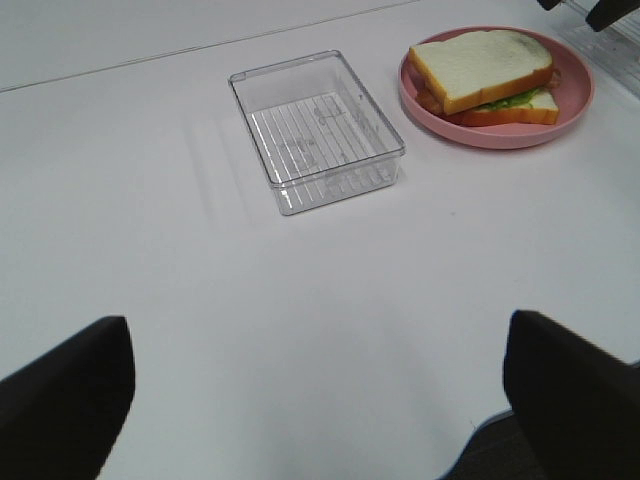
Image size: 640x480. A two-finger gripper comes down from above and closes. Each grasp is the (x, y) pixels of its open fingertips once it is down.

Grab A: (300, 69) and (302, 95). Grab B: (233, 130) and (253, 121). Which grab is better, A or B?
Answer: A

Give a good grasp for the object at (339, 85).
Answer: [[335, 112], [371, 89]]

